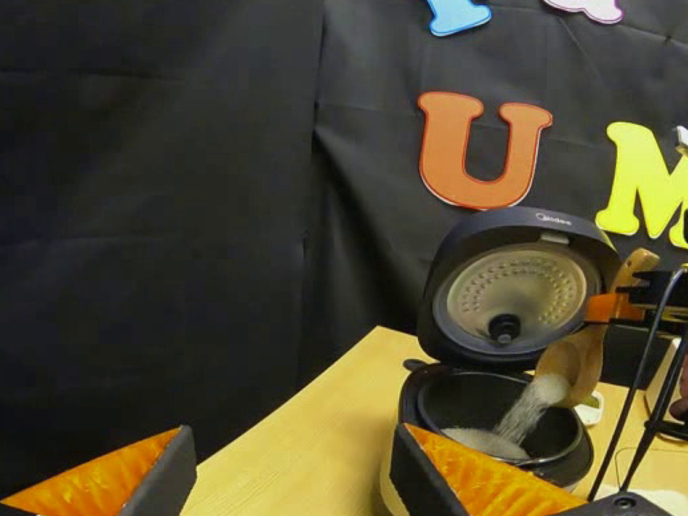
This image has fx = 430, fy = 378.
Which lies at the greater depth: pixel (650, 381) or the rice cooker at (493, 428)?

Looks like pixel (650, 381).

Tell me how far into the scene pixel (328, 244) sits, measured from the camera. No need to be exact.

Maybe 109 cm.

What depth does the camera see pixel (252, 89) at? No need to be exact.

About 84 cm.

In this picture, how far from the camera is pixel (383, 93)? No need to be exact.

Around 96 cm.

